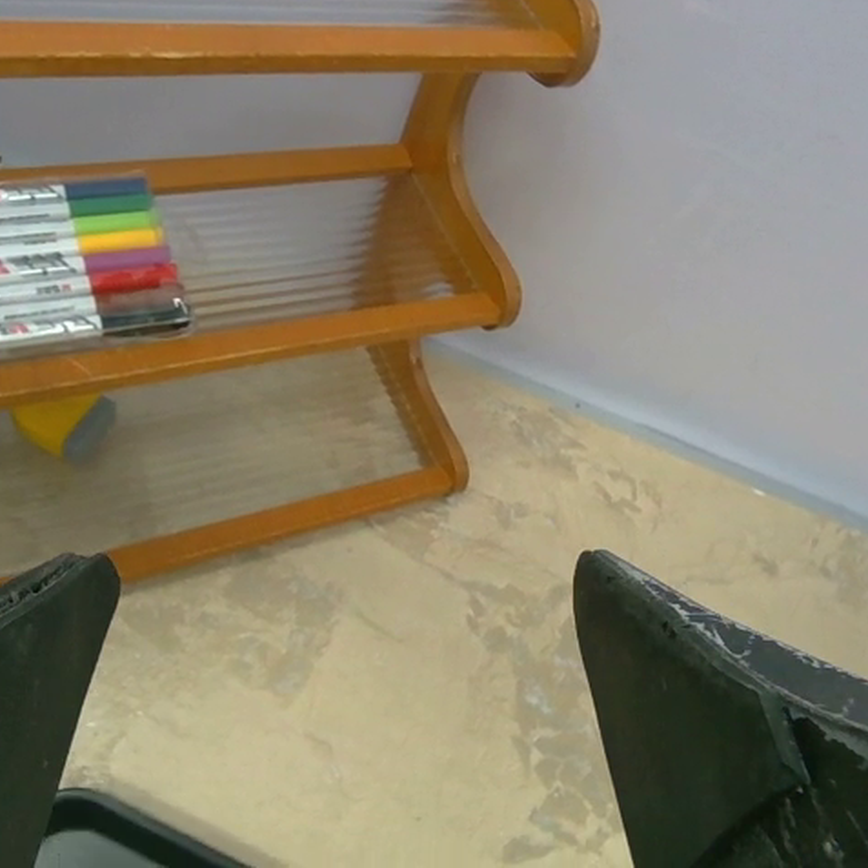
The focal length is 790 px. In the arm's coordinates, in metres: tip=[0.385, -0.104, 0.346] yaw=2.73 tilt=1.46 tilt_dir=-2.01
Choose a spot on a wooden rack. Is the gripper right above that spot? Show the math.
Wooden rack: pixel (432, 277)
Spot straight below the gripper: (192, 836)
Gap right in the picture ~ 0.090 m
Gap up in the picture ~ 0.283 m
Picture right, in the arm's axes = (cos(yaw), sin(yaw)) = (cos(2.73), sin(2.73)) = (-0.916, 0.400)
Picture up, in the arm's axes = (-sin(yaw), cos(yaw)) = (-0.400, -0.916)
Move = gap right * picture right + gap up * picture up = 0.090 * (-0.916, 0.400) + 0.283 * (-0.400, -0.916) = (-0.196, -0.223) m
Goal = tip + move = (0.385, -0.104) + (-0.196, -0.223) = (0.189, -0.327) m
Length of the move = sqrt((-0.196)**2 + (-0.223)**2) = 0.297 m
Lined up (within 0.02 m)? 0.297 >= 0.02, so no
